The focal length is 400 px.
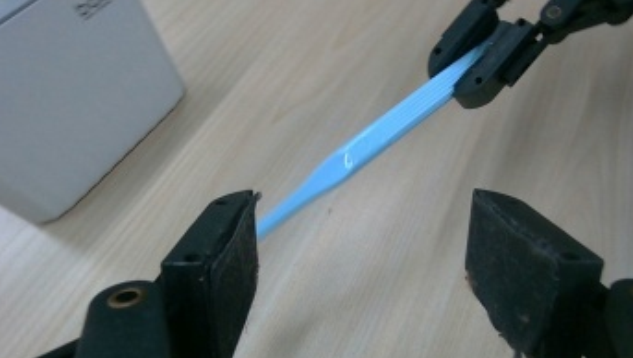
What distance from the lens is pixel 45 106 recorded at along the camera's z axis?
0.23 m

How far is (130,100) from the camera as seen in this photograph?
270 mm

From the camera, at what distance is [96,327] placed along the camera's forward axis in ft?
0.20

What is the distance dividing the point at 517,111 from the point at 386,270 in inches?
5.53

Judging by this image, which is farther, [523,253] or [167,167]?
[167,167]

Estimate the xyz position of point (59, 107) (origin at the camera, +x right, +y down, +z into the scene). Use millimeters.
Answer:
(-145, -40, 233)

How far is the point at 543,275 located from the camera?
0.231 ft

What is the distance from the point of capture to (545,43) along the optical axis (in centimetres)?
16.0

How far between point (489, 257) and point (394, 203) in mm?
144

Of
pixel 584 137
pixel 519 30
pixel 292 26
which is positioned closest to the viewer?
pixel 519 30

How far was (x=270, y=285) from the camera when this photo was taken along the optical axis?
216 millimetres

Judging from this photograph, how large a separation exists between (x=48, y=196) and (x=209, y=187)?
0.09 m

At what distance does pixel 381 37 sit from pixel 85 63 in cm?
20.9

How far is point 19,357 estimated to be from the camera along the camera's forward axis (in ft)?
0.70

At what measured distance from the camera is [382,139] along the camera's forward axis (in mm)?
164

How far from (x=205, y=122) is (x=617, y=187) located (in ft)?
0.87

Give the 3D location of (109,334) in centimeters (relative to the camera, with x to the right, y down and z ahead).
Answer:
(-3.1, 2.3, 6.0)

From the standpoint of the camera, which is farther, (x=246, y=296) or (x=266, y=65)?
(x=266, y=65)

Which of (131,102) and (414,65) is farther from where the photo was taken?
(414,65)

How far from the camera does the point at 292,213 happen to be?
0.544 feet

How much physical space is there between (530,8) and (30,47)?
1.121 feet

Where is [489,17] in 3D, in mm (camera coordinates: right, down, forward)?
(74, -69, 169)

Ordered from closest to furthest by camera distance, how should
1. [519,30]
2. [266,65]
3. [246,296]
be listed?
[246,296] < [519,30] < [266,65]
